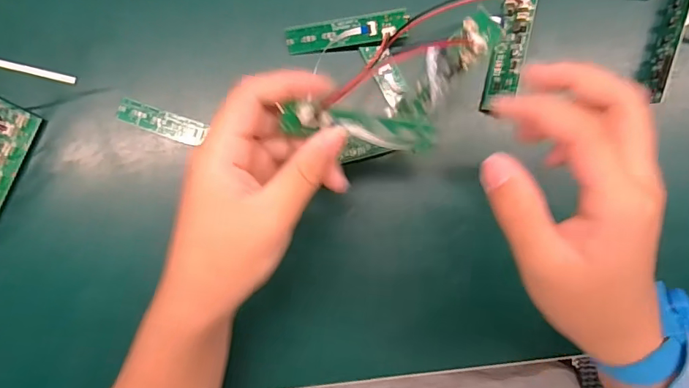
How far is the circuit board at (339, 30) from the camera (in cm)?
31.2
